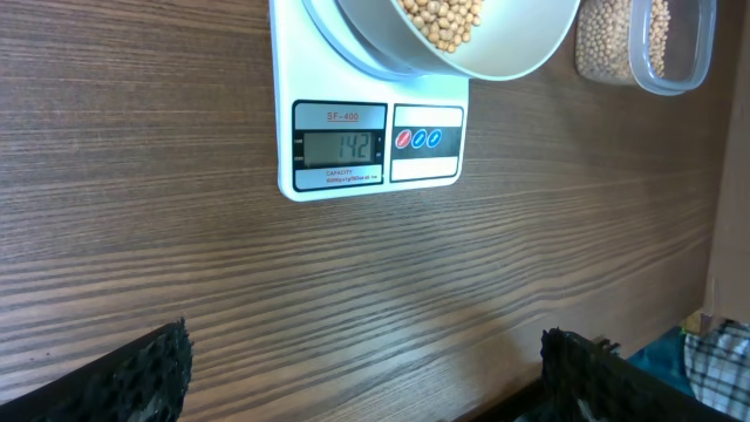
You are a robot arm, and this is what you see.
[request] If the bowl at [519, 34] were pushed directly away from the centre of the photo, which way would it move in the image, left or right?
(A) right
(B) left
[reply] A
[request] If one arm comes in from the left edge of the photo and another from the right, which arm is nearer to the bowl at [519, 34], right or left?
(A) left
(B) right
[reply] B
